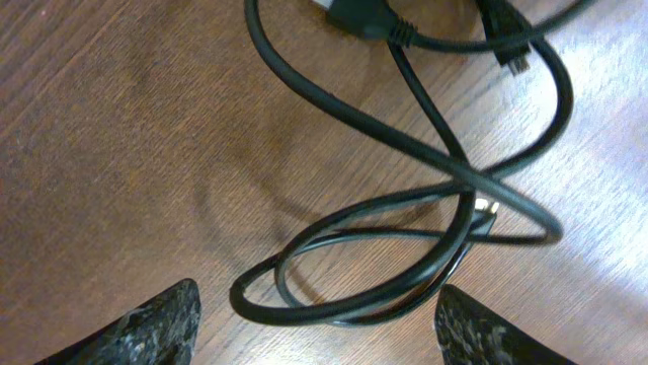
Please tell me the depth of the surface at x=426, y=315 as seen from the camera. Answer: About 22.1 cm from the camera.
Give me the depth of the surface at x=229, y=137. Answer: Estimated at 17.4 cm.
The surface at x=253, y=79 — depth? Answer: The depth is 16.9 cm.
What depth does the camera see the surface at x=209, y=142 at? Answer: Estimated at 17.3 cm.
